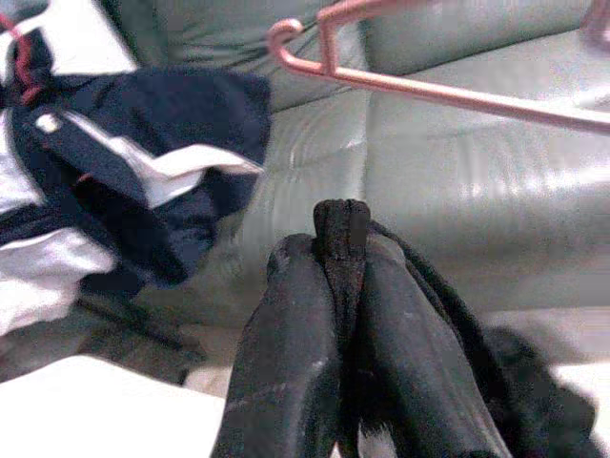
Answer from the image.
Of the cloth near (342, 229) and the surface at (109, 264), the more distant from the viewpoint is the surface at (109, 264).
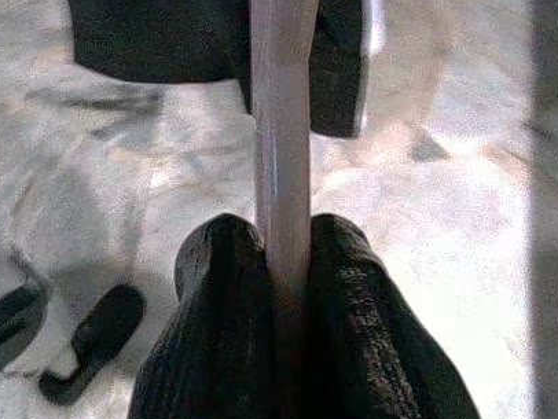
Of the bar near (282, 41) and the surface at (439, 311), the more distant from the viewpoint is the surface at (439, 311).
